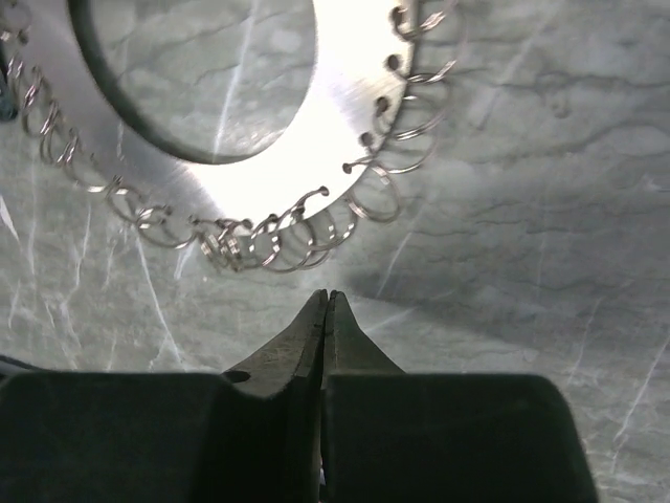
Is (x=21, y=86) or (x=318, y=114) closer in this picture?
(x=318, y=114)

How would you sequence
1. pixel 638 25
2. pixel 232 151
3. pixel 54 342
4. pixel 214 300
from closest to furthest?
pixel 638 25
pixel 232 151
pixel 214 300
pixel 54 342

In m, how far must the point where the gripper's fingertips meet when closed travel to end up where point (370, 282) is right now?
0.018

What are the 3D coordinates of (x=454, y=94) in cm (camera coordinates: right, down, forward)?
(3.2, -4.4, 11.7)

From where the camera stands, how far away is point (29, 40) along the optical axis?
15.1cm

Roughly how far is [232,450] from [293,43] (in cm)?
11.8

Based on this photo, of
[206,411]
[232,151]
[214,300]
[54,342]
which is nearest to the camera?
[206,411]

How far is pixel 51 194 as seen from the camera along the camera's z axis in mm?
187

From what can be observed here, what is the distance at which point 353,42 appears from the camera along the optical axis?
11.8 cm

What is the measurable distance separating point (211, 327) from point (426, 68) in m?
0.147

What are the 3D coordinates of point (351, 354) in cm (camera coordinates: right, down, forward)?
(0.2, 2.2, 8.8)

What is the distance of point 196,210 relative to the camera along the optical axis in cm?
16.6

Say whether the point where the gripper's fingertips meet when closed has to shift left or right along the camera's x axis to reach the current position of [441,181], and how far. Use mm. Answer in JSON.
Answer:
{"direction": "right", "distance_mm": 37}

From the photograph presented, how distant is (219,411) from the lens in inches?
1.36

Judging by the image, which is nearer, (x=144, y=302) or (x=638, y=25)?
(x=638, y=25)

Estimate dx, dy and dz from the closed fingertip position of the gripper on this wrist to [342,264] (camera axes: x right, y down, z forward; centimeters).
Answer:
(0.5, -1.3, 0.7)

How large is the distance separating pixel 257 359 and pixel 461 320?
0.299 ft

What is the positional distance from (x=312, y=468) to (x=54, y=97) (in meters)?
0.171

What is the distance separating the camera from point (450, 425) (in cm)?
3.1

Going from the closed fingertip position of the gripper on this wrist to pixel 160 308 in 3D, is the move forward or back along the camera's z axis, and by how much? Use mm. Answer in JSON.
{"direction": "forward", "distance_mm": 52}

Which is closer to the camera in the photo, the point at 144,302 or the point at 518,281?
the point at 518,281

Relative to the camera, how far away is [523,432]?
0.031m

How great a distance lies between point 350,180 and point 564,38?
0.071m

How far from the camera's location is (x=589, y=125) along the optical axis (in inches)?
4.36

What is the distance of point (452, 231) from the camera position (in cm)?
13.7

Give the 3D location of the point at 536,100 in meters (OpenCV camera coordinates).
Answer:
(0.053, -0.041, 0.112)
